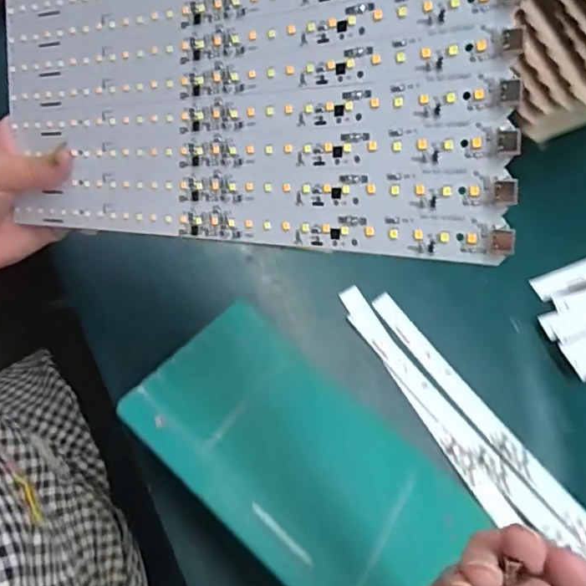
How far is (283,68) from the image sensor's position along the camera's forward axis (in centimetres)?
23.6

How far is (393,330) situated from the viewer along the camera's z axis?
0.48m

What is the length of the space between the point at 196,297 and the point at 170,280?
0.03 metres

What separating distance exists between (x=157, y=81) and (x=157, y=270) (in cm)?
20.9

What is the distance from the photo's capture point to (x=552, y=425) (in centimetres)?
46.8

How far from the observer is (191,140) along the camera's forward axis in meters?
0.27

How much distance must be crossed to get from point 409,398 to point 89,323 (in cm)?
25.8

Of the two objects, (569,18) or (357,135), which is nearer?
(357,135)

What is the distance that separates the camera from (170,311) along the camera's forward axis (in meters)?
0.45

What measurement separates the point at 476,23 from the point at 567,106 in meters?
0.30

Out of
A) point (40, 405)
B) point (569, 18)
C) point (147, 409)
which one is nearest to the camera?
point (147, 409)

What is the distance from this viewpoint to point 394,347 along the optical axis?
0.47 m

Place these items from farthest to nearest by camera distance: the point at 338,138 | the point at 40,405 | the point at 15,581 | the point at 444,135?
the point at 40,405
the point at 15,581
the point at 338,138
the point at 444,135

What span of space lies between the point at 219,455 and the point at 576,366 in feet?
0.94

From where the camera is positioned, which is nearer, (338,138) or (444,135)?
(444,135)

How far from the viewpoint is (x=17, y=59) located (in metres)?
0.31

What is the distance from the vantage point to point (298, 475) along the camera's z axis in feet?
1.30

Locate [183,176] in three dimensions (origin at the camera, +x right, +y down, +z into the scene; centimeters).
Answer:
(-5.6, -5.9, 27.3)

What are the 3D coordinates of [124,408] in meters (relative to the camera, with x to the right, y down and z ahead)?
(-0.108, 0.072, 0.359)

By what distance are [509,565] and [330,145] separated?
169 mm

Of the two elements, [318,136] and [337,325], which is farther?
[337,325]

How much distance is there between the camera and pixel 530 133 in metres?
0.47

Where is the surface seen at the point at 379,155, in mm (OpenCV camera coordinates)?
(34, -56, 222)
